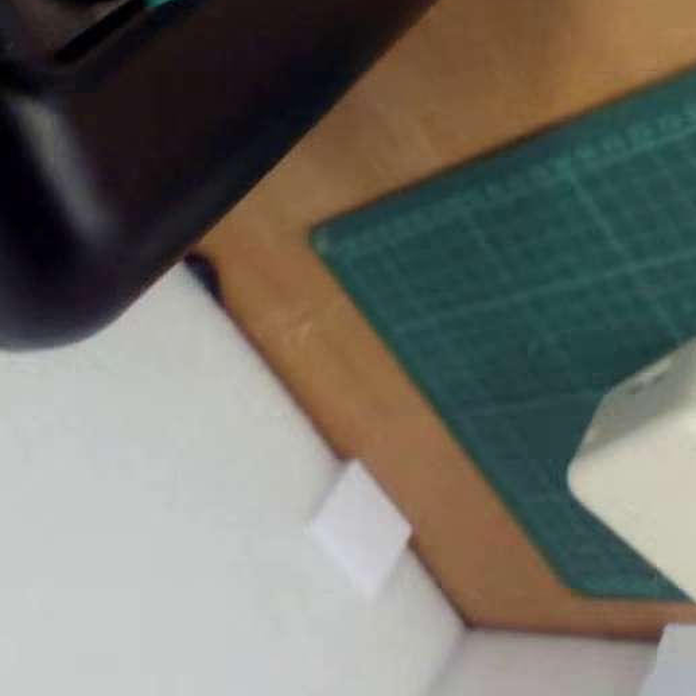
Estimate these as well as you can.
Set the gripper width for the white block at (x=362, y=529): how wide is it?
8.1 cm

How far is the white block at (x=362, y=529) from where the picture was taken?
78.7 cm

